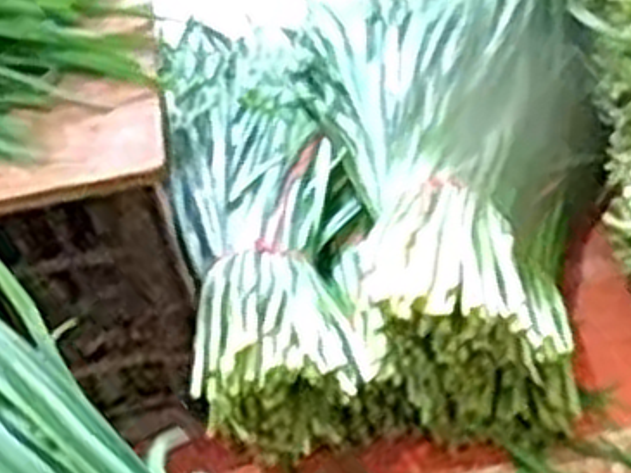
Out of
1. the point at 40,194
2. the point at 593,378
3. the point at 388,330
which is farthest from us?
the point at 593,378

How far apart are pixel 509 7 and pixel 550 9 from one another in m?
0.035

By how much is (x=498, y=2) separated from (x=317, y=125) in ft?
0.577

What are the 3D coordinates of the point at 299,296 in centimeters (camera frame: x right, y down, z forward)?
(-1.0, 4.0, 85.1)

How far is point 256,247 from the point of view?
2.946ft

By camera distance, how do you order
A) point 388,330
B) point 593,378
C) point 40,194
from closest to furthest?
point 40,194
point 388,330
point 593,378

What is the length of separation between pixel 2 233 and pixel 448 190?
298mm

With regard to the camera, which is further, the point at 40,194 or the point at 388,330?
the point at 388,330

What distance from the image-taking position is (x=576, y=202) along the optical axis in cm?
96.1

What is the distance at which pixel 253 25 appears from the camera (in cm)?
125.6

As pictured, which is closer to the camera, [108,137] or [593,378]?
[108,137]

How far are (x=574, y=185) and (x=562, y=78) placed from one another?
104mm

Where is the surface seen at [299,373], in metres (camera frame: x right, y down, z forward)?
(-0.010, 0.088, 0.810)

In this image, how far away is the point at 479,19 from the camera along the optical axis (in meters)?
1.027

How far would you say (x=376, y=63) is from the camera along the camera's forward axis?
1.040 m

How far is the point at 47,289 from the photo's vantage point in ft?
2.703

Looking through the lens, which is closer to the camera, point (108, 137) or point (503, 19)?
point (108, 137)

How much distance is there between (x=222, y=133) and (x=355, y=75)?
0.393 feet

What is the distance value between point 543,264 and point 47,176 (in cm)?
36.1

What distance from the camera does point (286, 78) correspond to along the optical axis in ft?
3.537

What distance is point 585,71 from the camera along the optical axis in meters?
1.011

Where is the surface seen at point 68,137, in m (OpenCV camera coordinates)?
(-0.142, -0.057, 0.748)

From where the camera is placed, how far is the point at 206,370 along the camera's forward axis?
32.10 inches
